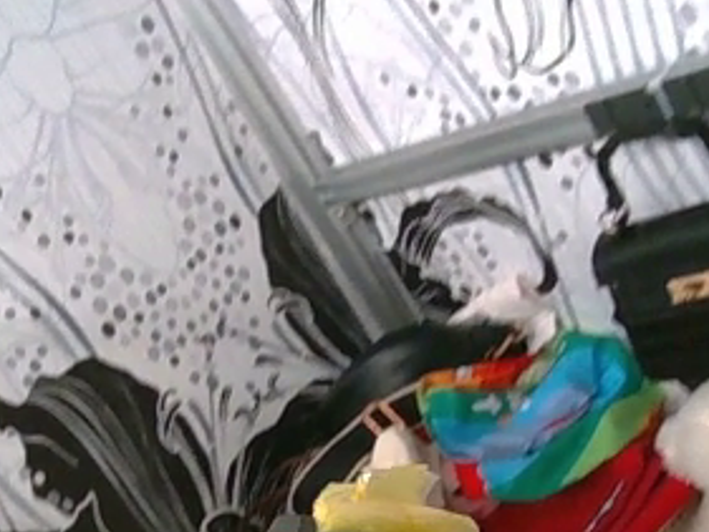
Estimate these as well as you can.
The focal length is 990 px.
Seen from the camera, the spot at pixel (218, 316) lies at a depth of 100 cm.
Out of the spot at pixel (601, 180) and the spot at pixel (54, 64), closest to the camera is the spot at pixel (601, 180).
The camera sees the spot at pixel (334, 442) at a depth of 90 cm.
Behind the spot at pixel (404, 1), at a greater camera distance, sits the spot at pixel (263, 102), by 17 cm.
